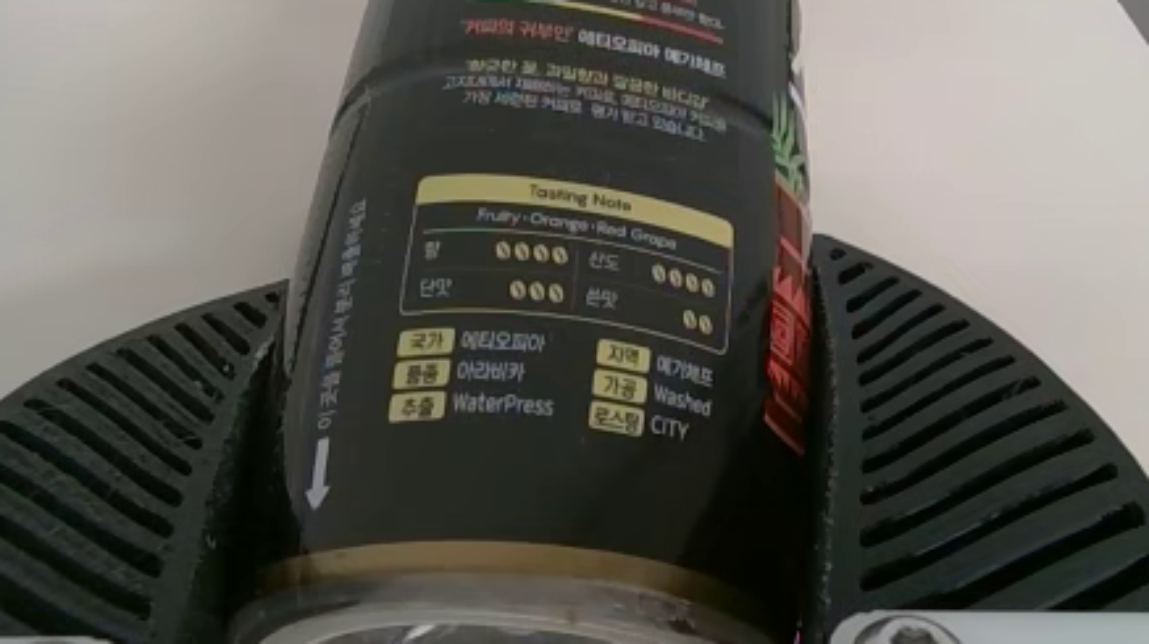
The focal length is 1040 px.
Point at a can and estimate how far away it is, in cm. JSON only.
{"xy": [540, 408], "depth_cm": 9.0}
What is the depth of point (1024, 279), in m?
0.229
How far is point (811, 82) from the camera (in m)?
0.241
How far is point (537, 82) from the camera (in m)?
0.104
